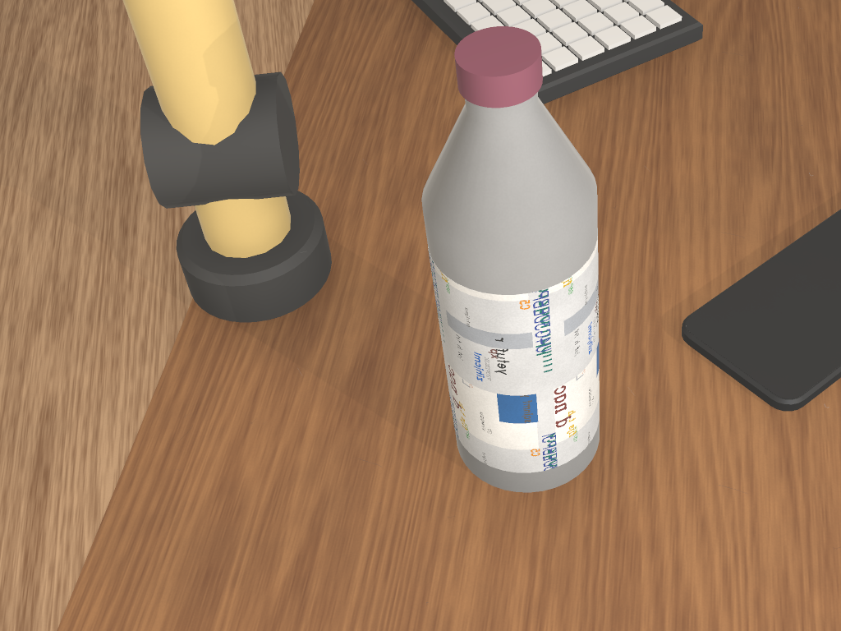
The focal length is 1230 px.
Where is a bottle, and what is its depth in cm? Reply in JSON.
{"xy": [515, 273], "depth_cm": 45.4}
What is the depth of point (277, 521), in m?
0.56
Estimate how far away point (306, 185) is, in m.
0.72
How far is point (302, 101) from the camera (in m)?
0.78
